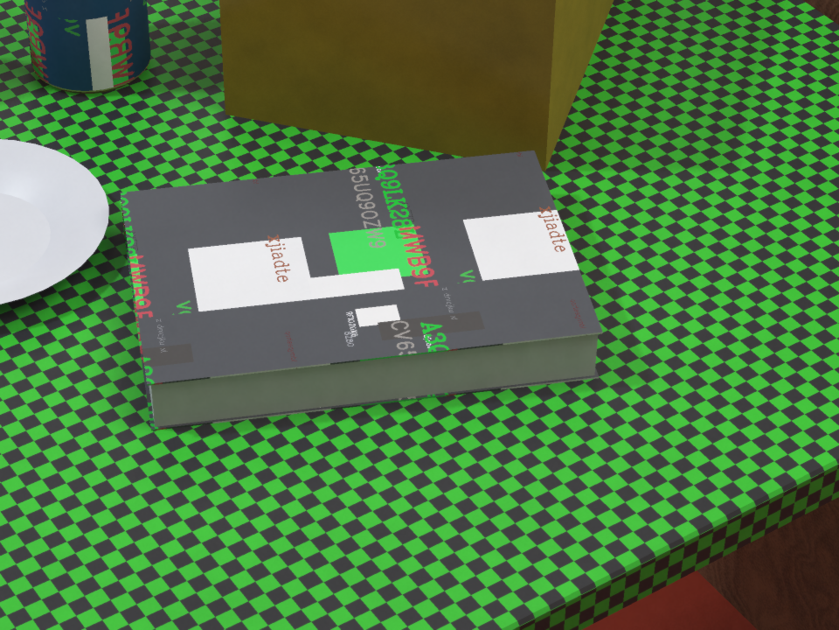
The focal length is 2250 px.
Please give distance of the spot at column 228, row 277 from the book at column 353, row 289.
Roughly 6.7 centimeters.
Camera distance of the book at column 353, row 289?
Roughly 119.2 centimeters.
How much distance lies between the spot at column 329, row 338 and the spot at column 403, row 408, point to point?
Roughly 5.4 centimeters.
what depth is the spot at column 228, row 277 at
Roughly 119.8 centimeters.
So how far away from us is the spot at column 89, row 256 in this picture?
Roughly 123.4 centimeters.
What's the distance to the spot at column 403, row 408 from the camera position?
Roughly 117.0 centimeters.
